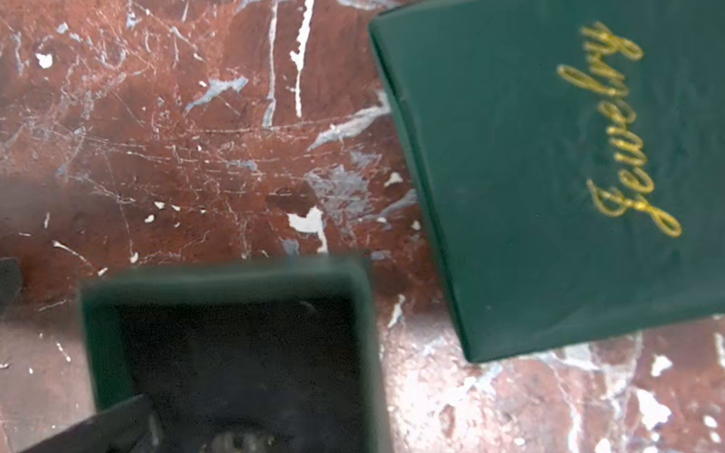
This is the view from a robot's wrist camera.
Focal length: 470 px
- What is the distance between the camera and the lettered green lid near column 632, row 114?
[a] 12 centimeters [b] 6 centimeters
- a
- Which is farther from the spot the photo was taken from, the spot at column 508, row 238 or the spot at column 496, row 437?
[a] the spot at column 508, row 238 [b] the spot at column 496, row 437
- b
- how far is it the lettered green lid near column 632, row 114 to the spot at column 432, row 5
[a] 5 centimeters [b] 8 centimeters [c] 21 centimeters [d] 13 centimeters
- a
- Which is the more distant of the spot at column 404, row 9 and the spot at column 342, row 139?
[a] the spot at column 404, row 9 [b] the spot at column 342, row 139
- b
